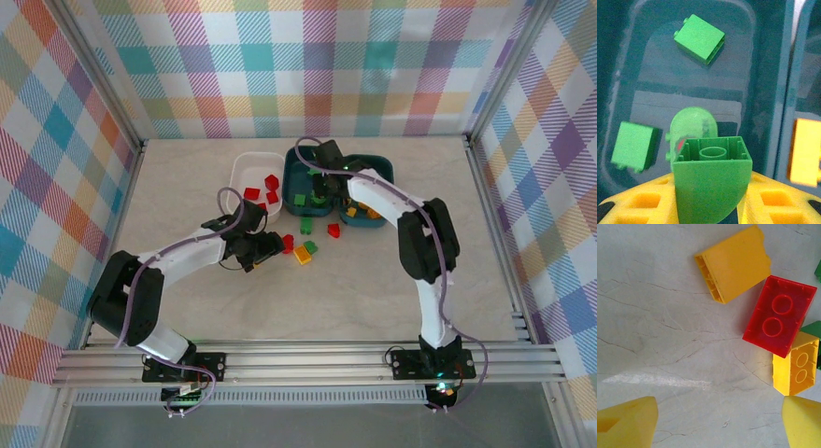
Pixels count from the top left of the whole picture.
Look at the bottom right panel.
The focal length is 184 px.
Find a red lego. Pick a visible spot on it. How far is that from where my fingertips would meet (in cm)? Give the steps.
Where the fingertips would meet: at (719, 405), depth ≈ 9.3 cm
Red lego: at (780, 315), depth ≈ 12.1 cm
Forward = object depth - fingertip depth = 12.1 - 9.3 = 2.8 cm
Right of the fingertips ≈ 4.0 cm
Down from the fingertips ≈ -4.9 cm
Total distance = sqrt(forward^2 + right^2 + down^2) = sqrt(2.8^2 + 4.0^2 + (-4.9)^2) = 6.9 cm
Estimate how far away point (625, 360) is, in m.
0.110
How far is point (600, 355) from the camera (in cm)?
10.4
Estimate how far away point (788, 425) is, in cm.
8.6
